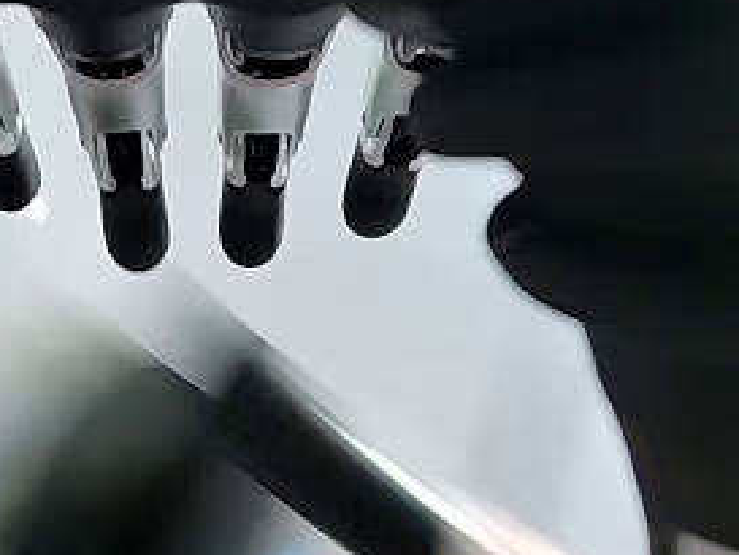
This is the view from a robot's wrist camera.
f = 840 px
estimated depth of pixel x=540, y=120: 60 millimetres.
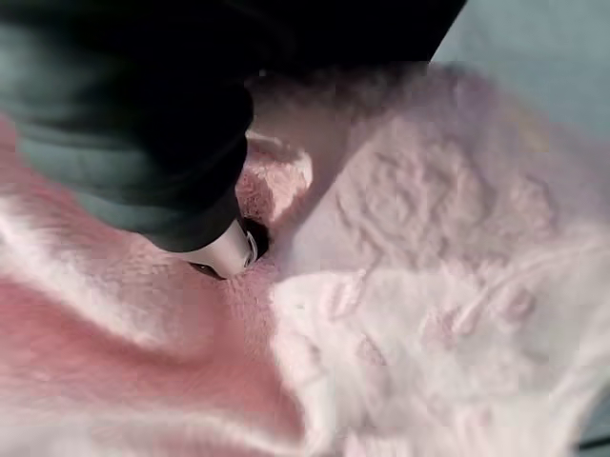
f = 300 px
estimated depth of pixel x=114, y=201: 63 millimetres.
